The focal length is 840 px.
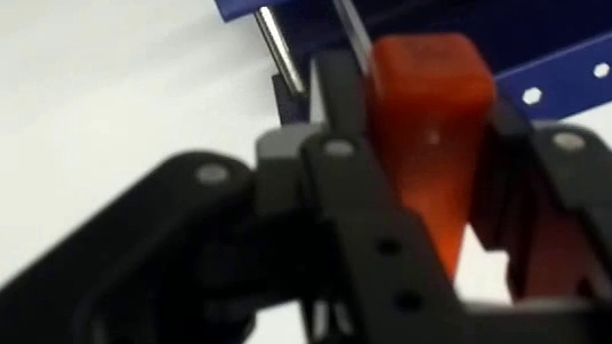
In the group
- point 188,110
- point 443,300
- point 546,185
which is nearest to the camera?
point 443,300

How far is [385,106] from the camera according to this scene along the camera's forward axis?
142 mm

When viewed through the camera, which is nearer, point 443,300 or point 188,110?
point 443,300

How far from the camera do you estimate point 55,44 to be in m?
0.34

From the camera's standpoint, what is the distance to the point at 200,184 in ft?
0.38

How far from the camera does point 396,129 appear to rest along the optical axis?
144 millimetres

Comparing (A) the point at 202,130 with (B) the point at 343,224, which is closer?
(B) the point at 343,224

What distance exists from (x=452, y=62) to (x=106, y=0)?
0.717 ft

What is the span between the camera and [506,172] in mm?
140

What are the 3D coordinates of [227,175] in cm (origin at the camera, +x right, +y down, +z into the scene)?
(-1.1, 0.0, 11.9)

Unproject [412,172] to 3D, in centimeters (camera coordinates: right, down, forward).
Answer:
(1.9, 0.0, 14.8)

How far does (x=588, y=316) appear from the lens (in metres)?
0.10

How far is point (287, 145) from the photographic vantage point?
137 millimetres

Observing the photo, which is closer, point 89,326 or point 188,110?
point 89,326

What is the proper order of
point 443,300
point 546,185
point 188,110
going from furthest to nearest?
point 188,110 → point 546,185 → point 443,300

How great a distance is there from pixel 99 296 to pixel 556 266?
0.202 feet

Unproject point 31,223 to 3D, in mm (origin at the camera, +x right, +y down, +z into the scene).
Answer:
(-128, 24, 391)

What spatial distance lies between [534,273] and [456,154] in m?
0.03

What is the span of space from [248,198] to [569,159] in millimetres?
47

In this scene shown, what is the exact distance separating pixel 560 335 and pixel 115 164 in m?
0.30

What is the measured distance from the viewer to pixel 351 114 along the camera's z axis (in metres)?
0.14

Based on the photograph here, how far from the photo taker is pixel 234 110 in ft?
1.20

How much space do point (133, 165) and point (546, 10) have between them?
7.52 inches
